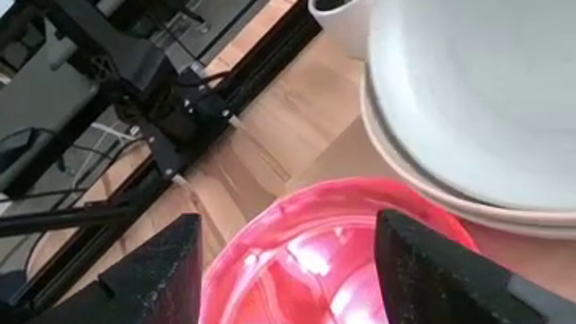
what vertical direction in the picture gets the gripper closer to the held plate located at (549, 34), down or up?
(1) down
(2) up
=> 2
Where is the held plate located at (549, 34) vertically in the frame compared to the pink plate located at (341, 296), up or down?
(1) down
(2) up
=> 2
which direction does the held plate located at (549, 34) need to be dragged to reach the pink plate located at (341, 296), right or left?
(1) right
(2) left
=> 2
